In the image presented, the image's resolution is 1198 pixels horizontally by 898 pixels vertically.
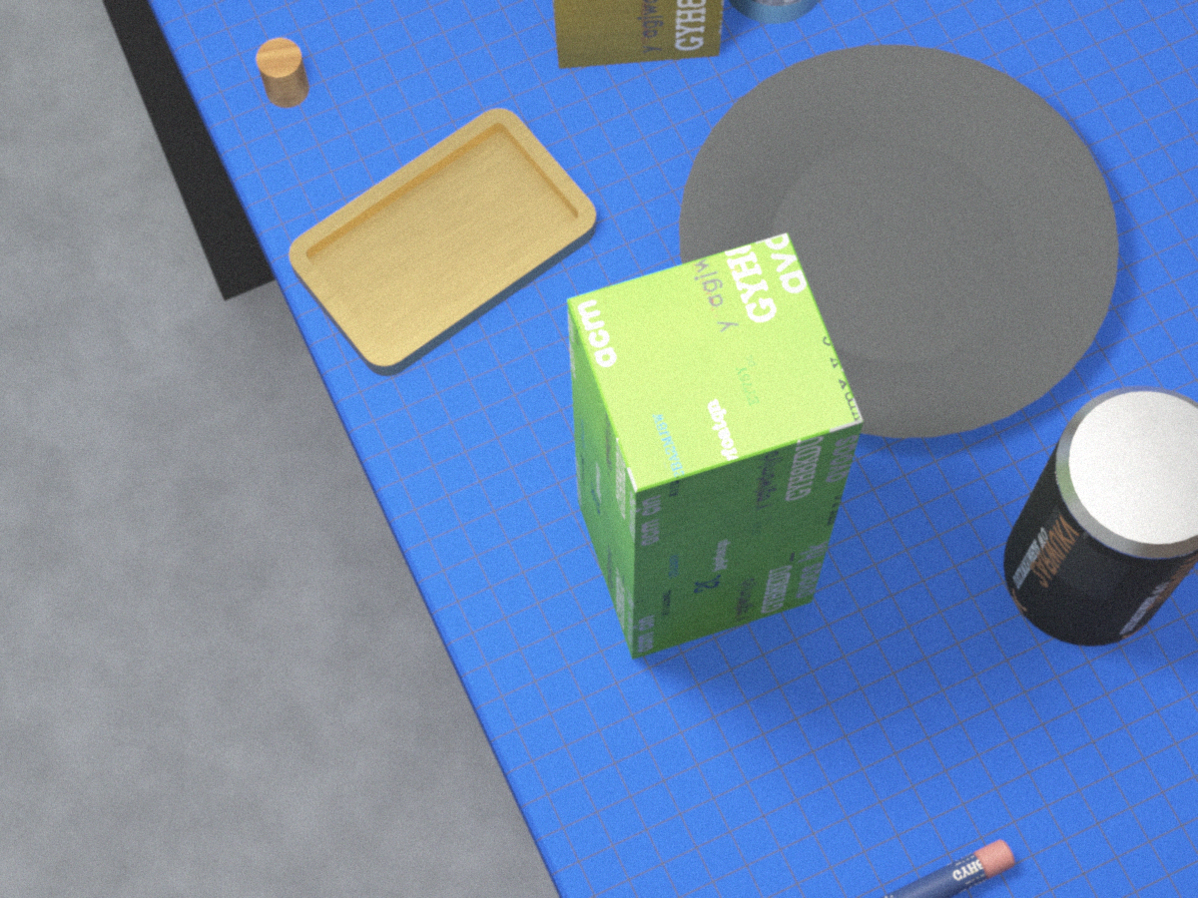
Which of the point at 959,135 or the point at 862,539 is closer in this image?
the point at 862,539

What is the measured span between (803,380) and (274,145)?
35.2 centimetres

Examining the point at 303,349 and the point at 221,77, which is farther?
the point at 303,349

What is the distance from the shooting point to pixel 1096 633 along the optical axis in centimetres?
84.8

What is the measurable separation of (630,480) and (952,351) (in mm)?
270

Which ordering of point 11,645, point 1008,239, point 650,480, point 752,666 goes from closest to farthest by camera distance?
1. point 650,480
2. point 752,666
3. point 1008,239
4. point 11,645

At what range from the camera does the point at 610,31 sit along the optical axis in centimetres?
94.2

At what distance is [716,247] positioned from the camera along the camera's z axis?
0.921 meters

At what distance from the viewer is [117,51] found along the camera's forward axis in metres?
2.012

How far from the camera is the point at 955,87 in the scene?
947mm

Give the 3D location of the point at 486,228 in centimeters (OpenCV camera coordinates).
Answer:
(-4.9, -9.5, 93.7)

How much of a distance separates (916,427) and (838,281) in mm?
79

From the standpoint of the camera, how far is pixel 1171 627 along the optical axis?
2.865 feet

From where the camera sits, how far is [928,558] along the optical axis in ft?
2.903

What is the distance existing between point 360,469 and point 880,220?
988mm

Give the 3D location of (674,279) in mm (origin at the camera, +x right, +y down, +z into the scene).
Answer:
(25, -56, 710)

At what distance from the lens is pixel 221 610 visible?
1816 mm
